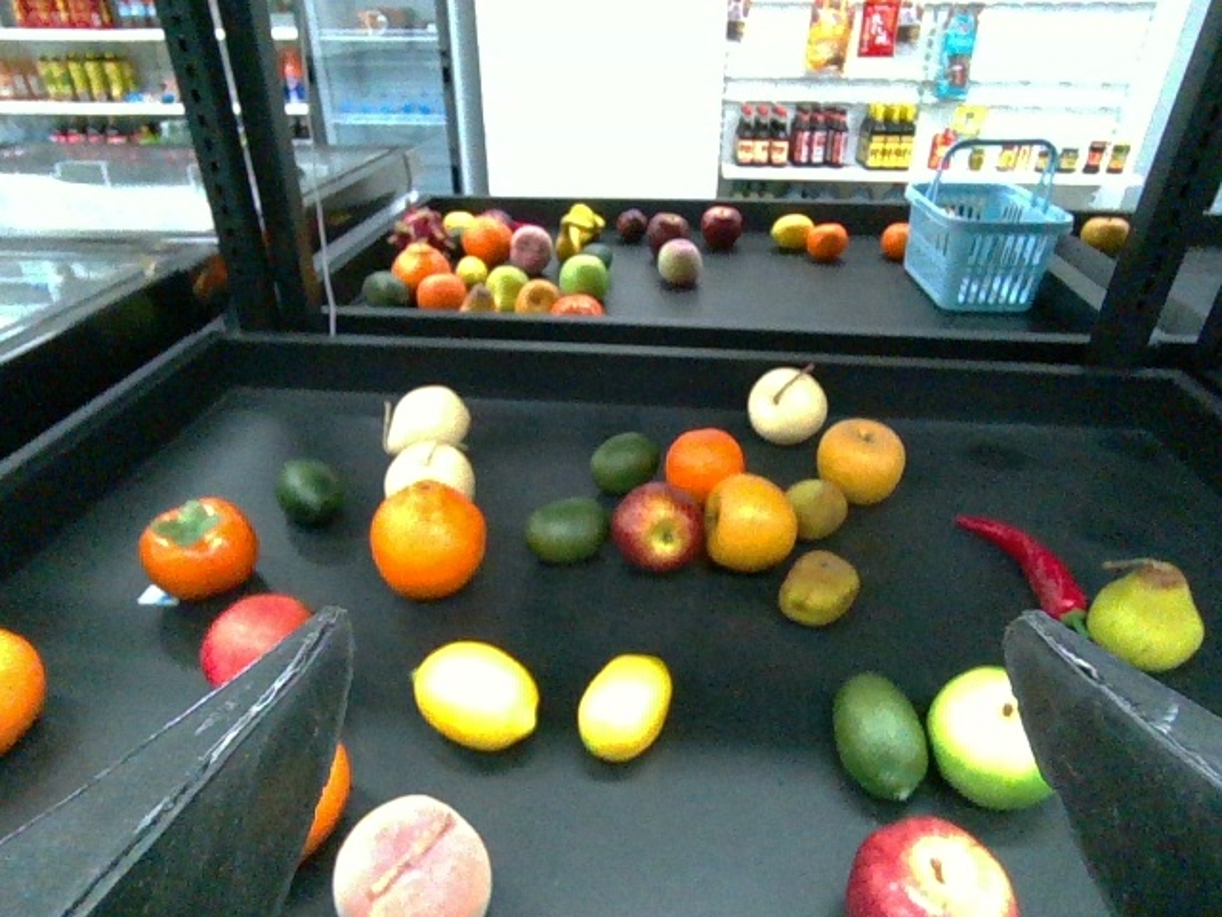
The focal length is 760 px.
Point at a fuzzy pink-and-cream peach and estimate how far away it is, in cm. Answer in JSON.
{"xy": [411, 862], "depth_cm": 38.3}
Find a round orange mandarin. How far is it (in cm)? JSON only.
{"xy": [430, 541], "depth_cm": 62.3}
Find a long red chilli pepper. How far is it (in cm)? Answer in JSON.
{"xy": [1022, 558], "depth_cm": 69.3}
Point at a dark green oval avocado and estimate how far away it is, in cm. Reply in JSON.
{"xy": [879, 734], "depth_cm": 48.6}
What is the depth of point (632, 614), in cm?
65.4
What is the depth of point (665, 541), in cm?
66.1
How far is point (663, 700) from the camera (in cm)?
53.4
